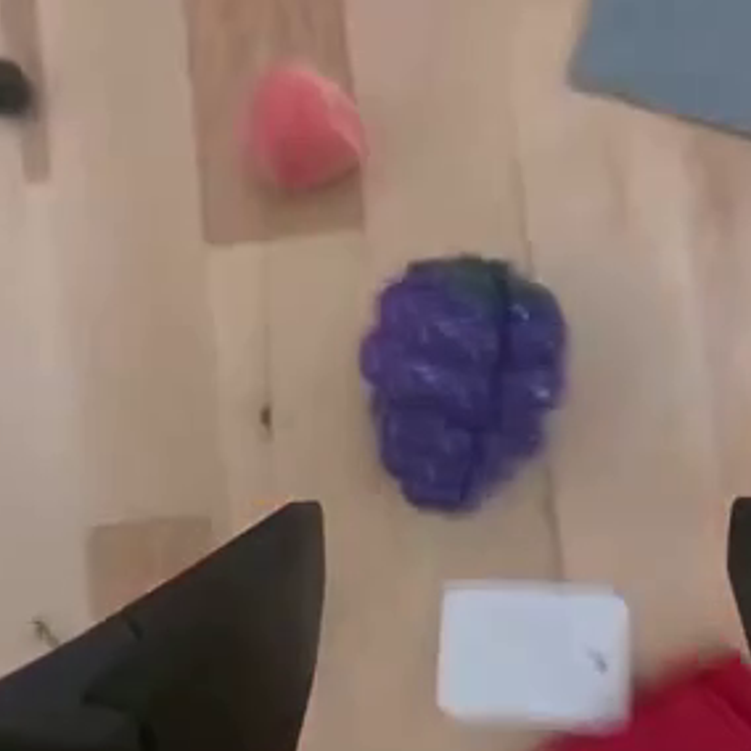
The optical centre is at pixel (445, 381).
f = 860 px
**Question:** Estimate the camera-relative 3D coordinates of the pink berry. Units: m. Axes: x right, y down, z forward.
**Answer:** (-0.036, -0.063, 0.213)

